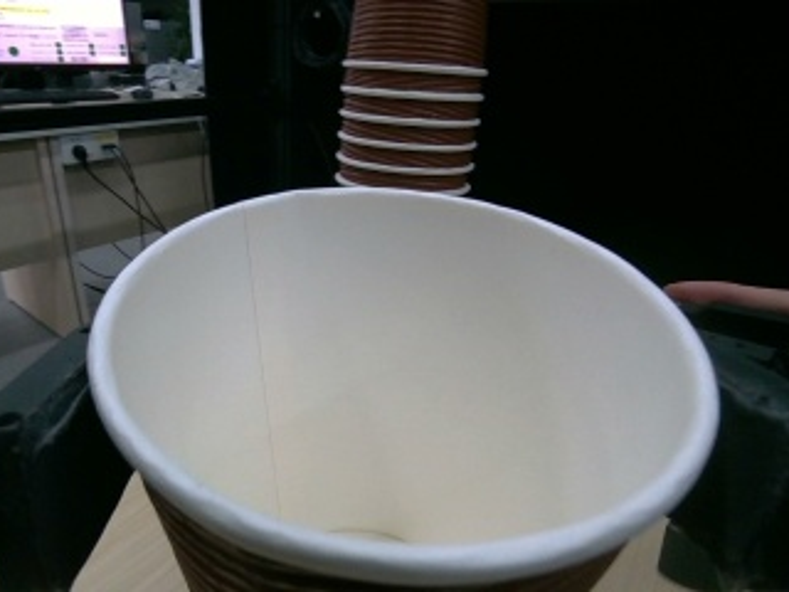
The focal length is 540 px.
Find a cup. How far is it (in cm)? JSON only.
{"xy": [403, 371], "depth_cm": 13.9}
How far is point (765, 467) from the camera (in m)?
0.064
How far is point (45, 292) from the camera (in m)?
1.753
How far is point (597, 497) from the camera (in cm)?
8.1
